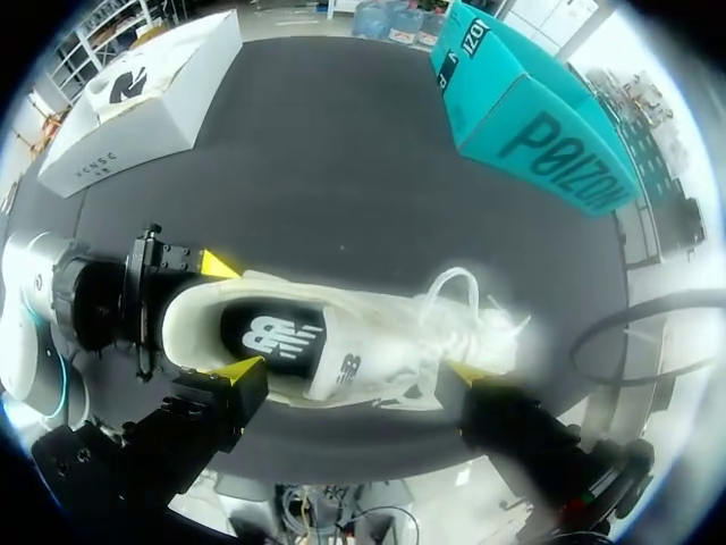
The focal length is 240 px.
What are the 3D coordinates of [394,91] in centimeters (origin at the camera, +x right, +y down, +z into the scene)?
(5.7, -27.0, 27.3)

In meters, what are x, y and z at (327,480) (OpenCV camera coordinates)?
(-0.031, 0.228, 0.192)

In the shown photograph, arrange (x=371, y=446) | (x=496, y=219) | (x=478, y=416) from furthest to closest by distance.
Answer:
(x=496, y=219) > (x=371, y=446) > (x=478, y=416)

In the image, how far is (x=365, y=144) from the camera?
251 millimetres

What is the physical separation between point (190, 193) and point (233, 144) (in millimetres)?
77

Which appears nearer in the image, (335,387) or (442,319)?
(335,387)

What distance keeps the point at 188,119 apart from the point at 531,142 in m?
0.425

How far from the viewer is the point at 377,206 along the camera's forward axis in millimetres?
240

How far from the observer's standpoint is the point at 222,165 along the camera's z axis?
225 mm

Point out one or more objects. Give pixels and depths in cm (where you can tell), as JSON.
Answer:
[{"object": "dark insole", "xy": [278, 334], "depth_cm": 17.4}, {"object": "laces", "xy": [473, 288]}]

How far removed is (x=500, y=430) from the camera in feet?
0.177

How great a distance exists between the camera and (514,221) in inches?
10.50

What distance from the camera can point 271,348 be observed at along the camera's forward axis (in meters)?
0.173

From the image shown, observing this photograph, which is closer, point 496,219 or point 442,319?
point 442,319

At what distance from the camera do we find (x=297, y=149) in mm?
239

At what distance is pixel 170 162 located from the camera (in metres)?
0.216

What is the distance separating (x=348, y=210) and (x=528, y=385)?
32.5cm

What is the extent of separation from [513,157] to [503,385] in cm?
30.5
